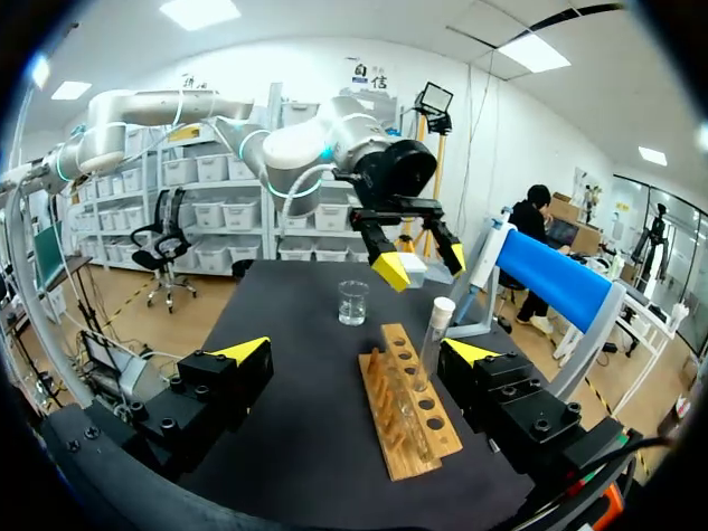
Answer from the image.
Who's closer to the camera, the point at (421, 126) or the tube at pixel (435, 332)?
The tube at pixel (435, 332).
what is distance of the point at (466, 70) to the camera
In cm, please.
182.1 centimetres.
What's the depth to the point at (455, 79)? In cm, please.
188.1 centimetres.
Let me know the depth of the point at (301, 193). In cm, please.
39.0 centimetres.
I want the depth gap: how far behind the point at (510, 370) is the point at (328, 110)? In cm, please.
29.1 centimetres.
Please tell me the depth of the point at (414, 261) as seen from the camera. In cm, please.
71.3 centimetres.
